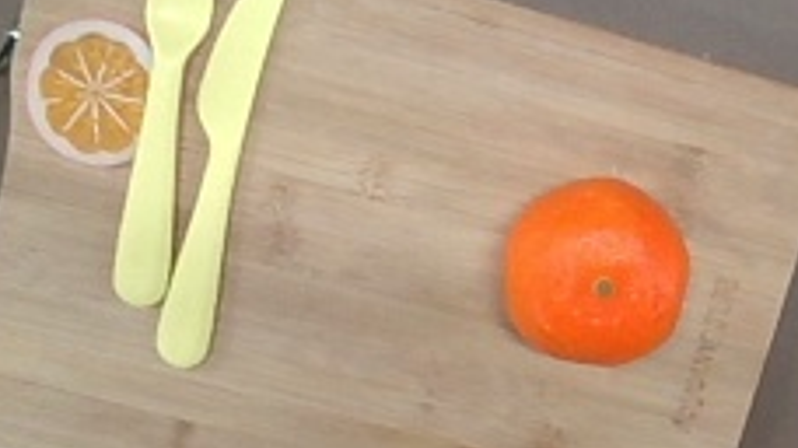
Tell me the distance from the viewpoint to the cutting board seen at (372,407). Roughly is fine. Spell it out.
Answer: Fifty-eight centimetres.
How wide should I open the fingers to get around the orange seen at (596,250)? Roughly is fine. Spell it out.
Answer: Seven centimetres.
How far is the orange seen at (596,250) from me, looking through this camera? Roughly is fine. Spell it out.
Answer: Fifty-one centimetres.
